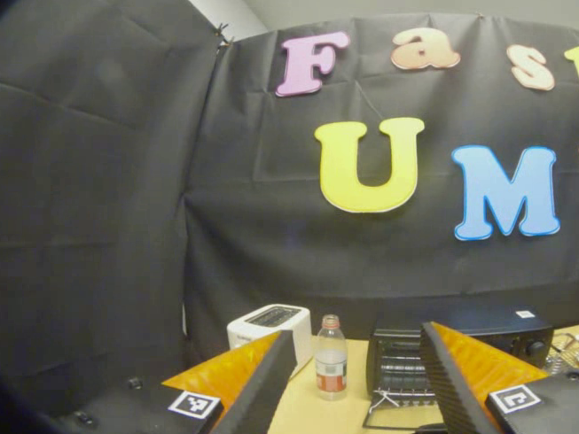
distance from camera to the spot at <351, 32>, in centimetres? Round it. Around 92 cm.
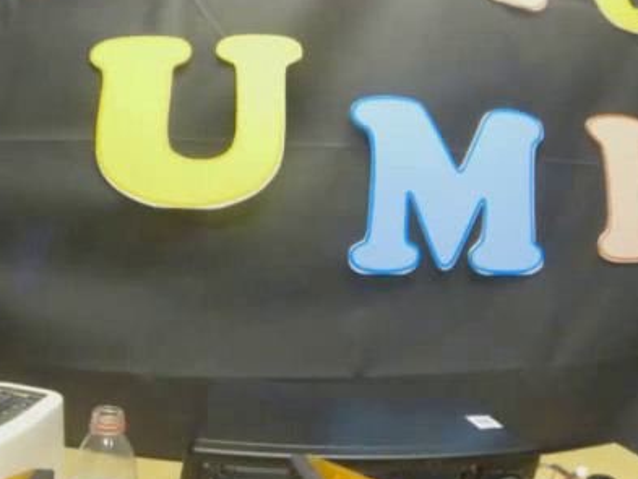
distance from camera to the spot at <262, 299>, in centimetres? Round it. Around 80 cm.
